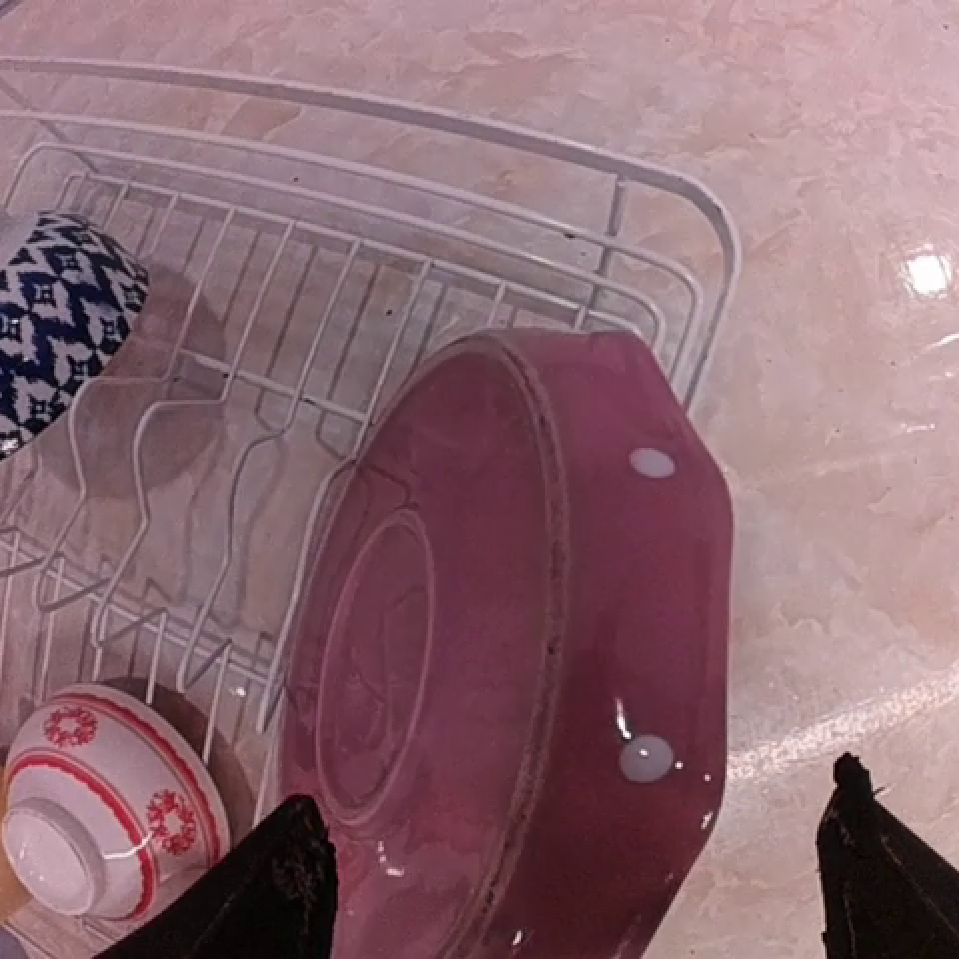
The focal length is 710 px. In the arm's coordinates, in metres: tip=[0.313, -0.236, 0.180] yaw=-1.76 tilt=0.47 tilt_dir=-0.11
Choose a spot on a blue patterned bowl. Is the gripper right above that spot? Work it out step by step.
Blue patterned bowl: at (30, 298)
Going straight down, the gripper lands at: (572, 831)
Offset right in the picture ≈ -0.166 m
Offset up in the picture ≈ 0.114 m
Picture right, in the arm's axes = (cos(yaw), sin(yaw)) = (cos(-1.76), sin(-1.76)) = (-0.188, -0.982)
Picture up, in the arm's axes = (-sin(yaw), cos(yaw)) = (0.982, -0.188)
Move = offset right × picture right + offset up × picture up = -0.166 × (-0.188, -0.982) + 0.114 × (0.982, -0.188) = (0.143, 0.142) m
Goal = tip + move = (0.313, -0.236) + (0.143, 0.142) = (0.456, -0.094) m
Distance to move = √(0.143² + 0.142²) = 0.202 m
Lined up (within 0.02 m)? 0.202 ≥ 0.02, so no
